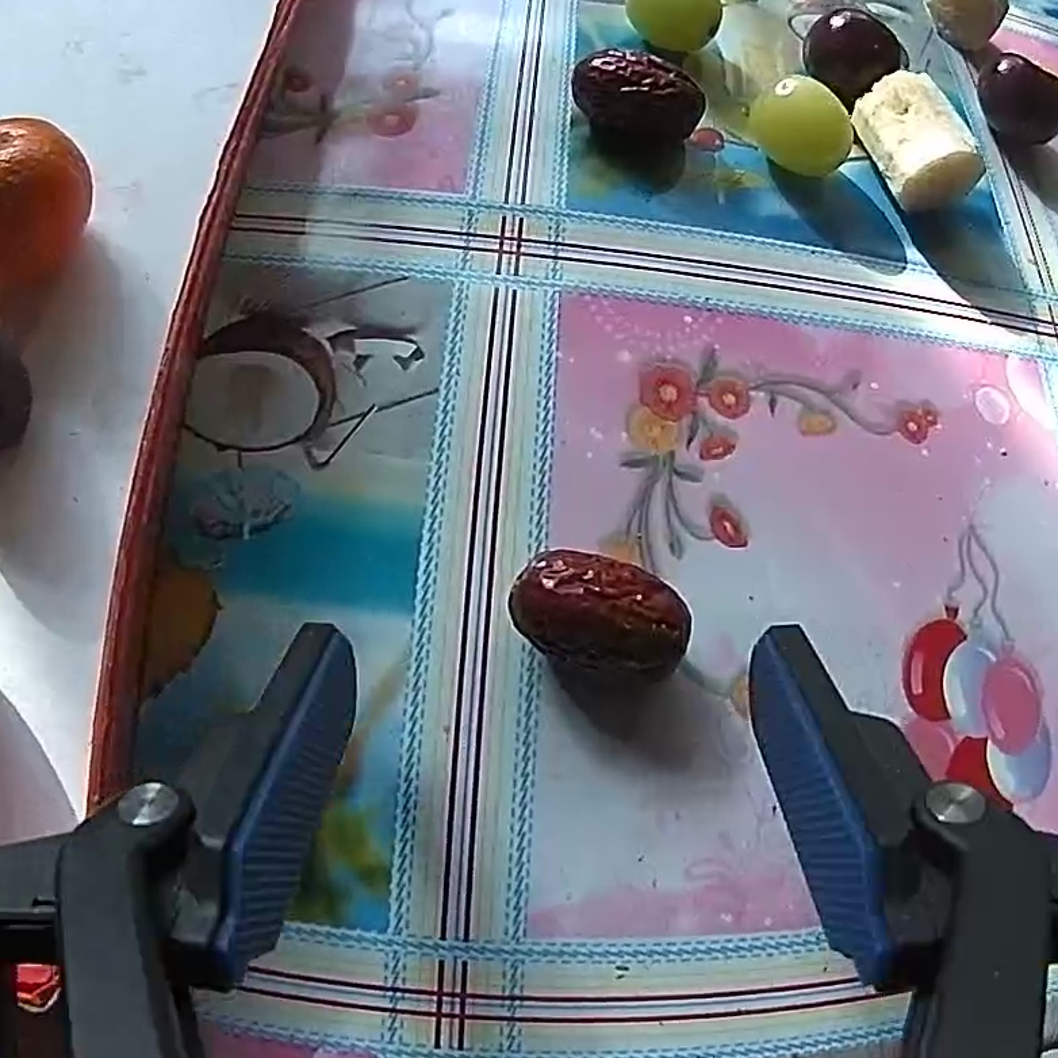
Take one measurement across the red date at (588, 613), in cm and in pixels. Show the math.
True size ≈ 3.0 cm
Endpoints: (522, 569), (674, 670)
Size in the image = sqrt((674 - 522)^2 + (670 - 569)^2) = 182 px
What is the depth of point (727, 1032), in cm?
11.2
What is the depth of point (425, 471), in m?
0.153
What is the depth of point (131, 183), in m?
0.170
